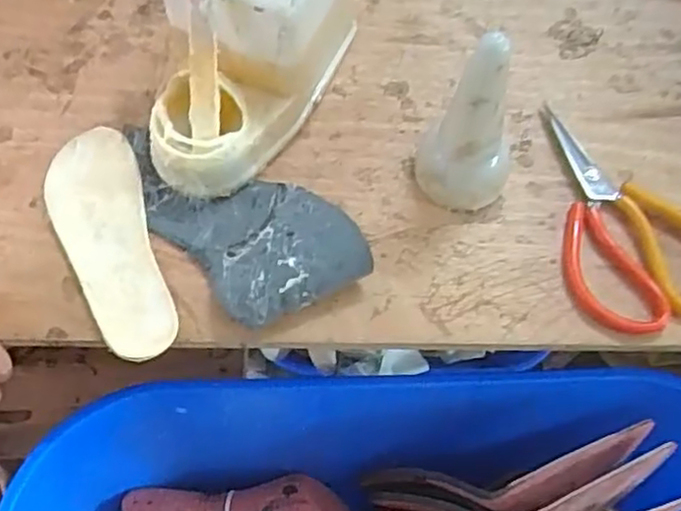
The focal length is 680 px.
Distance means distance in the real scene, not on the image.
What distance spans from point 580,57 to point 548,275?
0.208 m

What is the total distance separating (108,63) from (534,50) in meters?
0.358

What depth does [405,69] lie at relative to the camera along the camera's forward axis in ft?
1.871

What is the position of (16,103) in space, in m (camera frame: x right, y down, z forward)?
(-0.260, -0.122, 0.549)

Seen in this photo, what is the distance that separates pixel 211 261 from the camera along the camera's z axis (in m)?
0.485

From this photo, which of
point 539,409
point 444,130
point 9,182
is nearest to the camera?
point 444,130

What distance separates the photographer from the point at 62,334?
465 mm

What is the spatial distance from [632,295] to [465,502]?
20.9 centimetres

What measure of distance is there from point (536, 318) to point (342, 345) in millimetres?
136

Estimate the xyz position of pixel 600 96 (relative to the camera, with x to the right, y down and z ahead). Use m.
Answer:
(0.213, -0.130, 0.560)

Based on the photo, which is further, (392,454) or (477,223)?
(392,454)

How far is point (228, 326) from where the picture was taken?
46.9 cm

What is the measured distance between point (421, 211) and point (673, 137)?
214 millimetres

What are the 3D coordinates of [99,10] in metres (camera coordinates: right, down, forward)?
(-0.209, -0.212, 0.592)

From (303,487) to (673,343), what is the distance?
1.061 ft

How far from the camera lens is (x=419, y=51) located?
58.2 cm

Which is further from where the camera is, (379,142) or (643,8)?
(643,8)

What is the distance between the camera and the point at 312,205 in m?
0.481

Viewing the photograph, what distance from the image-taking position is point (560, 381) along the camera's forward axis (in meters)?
0.553

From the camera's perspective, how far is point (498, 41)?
0.401m

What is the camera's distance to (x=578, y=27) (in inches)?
23.27

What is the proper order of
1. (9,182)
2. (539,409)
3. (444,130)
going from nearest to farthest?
(444,130), (9,182), (539,409)
